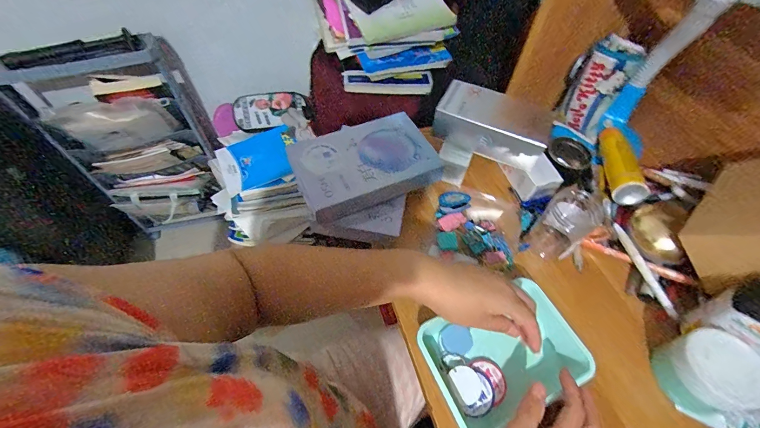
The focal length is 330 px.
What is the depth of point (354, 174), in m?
0.485
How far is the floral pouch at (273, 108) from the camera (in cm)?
102.6
